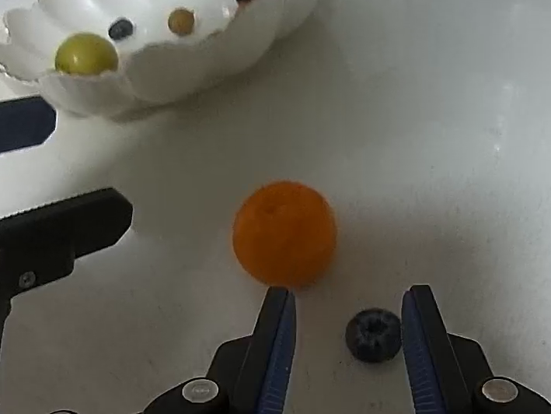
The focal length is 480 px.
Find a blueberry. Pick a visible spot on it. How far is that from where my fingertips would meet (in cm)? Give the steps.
Where the fingertips would meet: pixel (352, 303), depth ≈ 12.9 cm
Blueberry: pixel (373, 333), depth ≈ 17.3 cm
Forward = object depth - fingertip depth = 17.3 - 12.9 = 4.4 cm
Right of the fingertips ≈ 0.8 cm
Down from the fingertips ≈ 2.5 cm
Straight-line distance = √(forward² + right² + down²) = √(4.4² + 0.8² + 2.5²) = 5.1 cm
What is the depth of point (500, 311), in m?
0.186
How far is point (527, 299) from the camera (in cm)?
18.8
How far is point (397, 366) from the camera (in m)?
0.175
